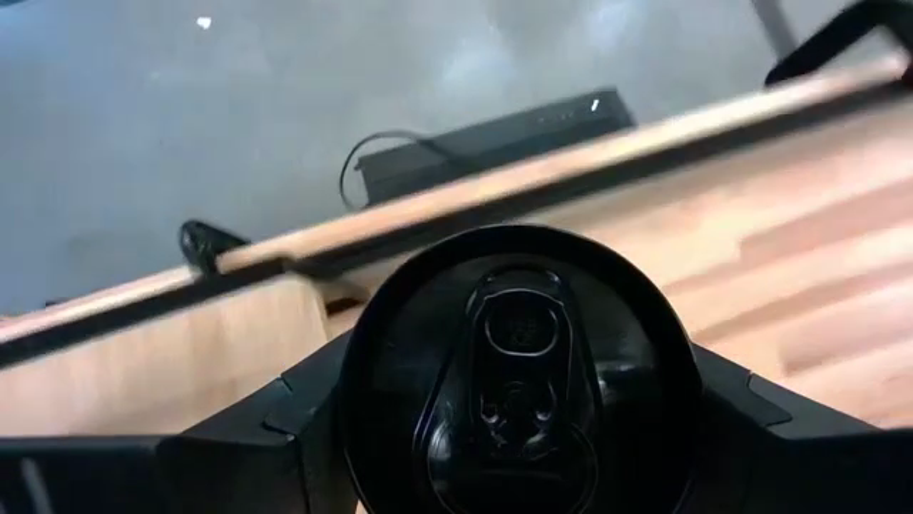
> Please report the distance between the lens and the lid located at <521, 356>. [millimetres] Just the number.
70
